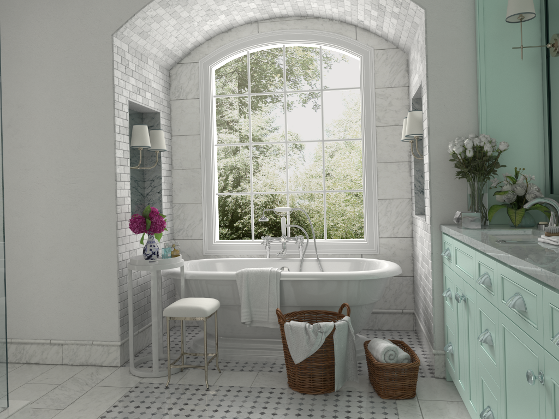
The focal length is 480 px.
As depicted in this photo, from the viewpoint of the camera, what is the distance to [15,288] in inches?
163

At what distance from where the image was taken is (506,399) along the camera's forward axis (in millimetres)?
2068

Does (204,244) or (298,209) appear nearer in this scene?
(298,209)

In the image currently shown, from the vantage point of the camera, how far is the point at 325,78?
10.0 meters

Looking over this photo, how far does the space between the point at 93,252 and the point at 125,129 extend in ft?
3.56

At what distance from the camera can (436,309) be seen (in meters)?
3.59

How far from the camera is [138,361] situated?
4026 mm

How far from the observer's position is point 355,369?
3462 millimetres

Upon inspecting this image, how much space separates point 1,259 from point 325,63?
823 cm

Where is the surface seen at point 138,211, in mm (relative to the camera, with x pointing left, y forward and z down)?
(1399, 4795, 226)

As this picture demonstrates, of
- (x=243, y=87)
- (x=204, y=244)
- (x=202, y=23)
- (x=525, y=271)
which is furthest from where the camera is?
(x=243, y=87)

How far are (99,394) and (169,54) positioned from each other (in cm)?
319

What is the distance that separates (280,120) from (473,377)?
796 centimetres

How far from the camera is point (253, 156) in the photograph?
33.7 ft

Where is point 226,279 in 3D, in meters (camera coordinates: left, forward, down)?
(0.43, 3.95, 0.73)

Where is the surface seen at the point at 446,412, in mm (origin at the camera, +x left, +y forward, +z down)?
(-1053, 3044, 1404)

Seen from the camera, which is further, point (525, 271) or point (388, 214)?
point (388, 214)

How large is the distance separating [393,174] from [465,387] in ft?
7.72

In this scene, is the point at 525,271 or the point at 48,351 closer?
the point at 525,271

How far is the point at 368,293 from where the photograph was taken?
155 inches

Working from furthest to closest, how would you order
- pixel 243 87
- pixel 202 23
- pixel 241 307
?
1. pixel 243 87
2. pixel 202 23
3. pixel 241 307

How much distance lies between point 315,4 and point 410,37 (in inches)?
37.5

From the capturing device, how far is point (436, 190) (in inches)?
141
